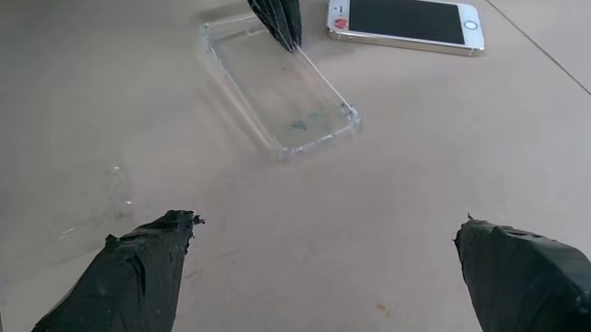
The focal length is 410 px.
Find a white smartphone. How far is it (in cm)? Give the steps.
Location: (361, 17)
Edge pixels: (329, 13), (482, 31)
Apparent size = √((482 − 329)² + (31 − 13)²) = 154 px
Physical size ≈ 12.2 cm
Depth = focal length × physical size ÷ apparent size = 410 × 12.2 ÷ 154 = 32.5 cm
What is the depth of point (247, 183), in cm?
23.4
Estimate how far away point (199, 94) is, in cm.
26.8
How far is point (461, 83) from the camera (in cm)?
29.2
